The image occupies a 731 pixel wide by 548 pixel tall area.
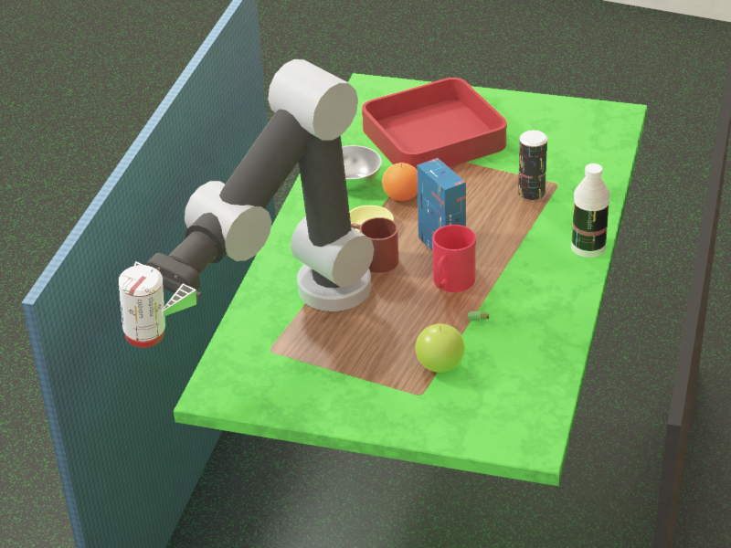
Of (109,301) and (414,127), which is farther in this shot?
(414,127)

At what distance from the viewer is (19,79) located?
4.838 metres

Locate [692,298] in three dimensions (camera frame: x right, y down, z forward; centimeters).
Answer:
(53.3, 4.0, 251.0)

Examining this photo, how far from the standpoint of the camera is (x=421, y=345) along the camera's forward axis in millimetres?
2580

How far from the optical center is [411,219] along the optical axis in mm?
2964

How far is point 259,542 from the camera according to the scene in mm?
3277

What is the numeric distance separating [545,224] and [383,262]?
0.341 meters

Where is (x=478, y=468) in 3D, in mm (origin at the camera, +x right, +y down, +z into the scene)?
(180, 310, 2457)

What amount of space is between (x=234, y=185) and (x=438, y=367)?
17.98 inches

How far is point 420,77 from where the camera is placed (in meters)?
4.764

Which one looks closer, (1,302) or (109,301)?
(109,301)

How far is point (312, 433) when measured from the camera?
8.238 ft

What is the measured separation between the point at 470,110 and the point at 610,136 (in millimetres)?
305

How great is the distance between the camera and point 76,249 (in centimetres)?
262.1

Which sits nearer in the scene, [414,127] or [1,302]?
[414,127]

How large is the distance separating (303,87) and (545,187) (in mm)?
691

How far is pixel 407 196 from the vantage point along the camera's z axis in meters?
2.986
